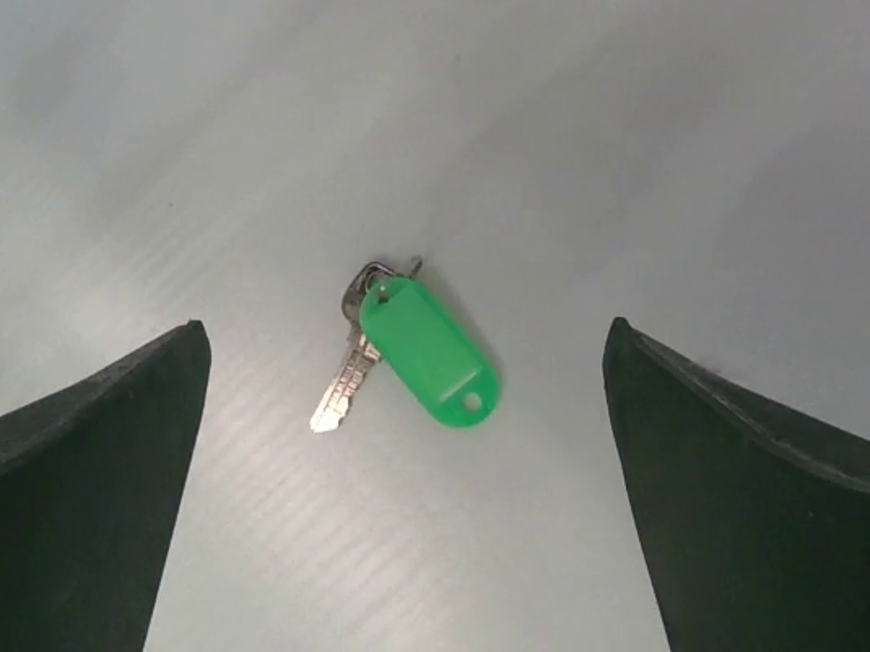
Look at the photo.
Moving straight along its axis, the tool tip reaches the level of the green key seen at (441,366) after 1.9 cm.
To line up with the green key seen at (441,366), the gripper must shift right.
